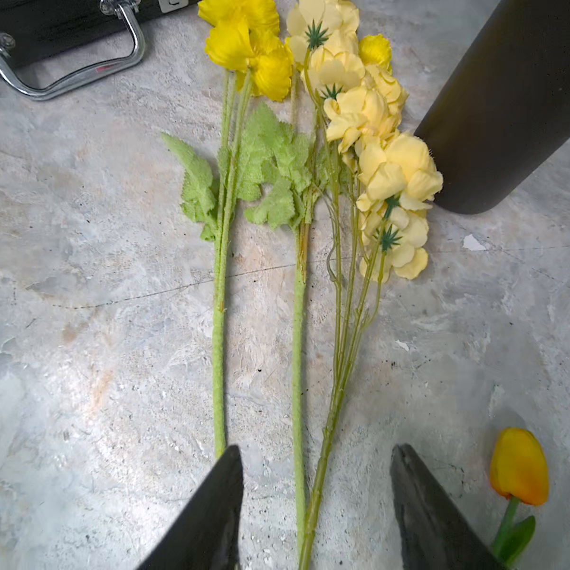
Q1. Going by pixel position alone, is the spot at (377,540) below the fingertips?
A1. yes

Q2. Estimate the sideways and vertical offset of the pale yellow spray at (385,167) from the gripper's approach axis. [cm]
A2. 5.0 right, 5.5 up

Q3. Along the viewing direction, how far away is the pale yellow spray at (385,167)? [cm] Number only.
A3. 22.4

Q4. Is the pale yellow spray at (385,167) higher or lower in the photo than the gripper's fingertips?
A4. higher

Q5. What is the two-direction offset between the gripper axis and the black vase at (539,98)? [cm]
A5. 13.6 right, 9.4 up

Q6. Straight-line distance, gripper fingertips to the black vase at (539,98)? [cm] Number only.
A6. 22.8

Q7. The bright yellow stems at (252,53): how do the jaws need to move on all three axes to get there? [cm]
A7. 5.3 left, 12.9 up, 25.8 forward

